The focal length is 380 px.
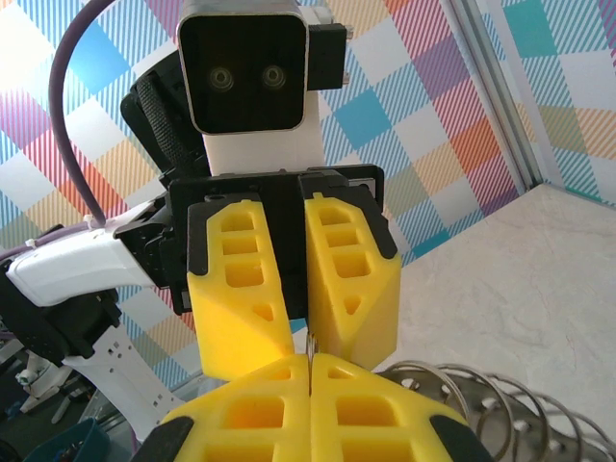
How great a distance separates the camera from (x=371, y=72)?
704 millimetres

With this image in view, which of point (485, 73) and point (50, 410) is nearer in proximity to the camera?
point (485, 73)

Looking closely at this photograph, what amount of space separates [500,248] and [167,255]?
25.55 inches

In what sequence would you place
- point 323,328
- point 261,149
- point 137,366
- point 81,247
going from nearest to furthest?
point 323,328 → point 261,149 → point 81,247 → point 137,366

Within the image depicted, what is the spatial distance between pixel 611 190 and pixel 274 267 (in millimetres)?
719

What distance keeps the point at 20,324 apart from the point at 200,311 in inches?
15.67

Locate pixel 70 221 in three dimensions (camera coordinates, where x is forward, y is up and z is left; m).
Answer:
(0.753, 0.021, 0.467)

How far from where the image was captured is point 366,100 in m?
0.721

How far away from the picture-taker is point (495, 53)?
686 millimetres

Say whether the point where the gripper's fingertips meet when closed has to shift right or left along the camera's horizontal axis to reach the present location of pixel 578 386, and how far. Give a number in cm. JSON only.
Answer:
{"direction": "right", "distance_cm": 30.9}

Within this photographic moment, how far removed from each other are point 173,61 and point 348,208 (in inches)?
5.16

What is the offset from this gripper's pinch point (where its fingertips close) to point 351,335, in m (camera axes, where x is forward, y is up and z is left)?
(0.000, 0.010, -0.010)

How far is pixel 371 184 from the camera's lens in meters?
0.177

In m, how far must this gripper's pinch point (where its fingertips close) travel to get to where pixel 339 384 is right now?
0.020

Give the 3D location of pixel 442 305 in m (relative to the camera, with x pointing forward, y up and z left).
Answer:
(0.639, -0.124, -0.235)

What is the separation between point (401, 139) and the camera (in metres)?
0.756

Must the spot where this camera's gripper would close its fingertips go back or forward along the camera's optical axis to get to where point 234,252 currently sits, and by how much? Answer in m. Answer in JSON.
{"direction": "forward", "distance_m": 0.027}

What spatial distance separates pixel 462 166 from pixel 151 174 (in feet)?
2.075

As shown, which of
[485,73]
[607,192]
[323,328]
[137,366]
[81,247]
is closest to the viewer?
[323,328]

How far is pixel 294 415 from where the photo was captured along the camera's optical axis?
64 millimetres

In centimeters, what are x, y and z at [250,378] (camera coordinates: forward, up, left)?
(7.7, -3.0, 1.1)

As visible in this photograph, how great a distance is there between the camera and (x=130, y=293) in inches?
32.27

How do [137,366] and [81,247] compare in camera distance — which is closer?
[81,247]

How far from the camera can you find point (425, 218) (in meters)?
0.826

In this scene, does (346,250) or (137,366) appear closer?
(346,250)

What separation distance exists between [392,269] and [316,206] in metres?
0.038

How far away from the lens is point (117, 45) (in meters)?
0.648
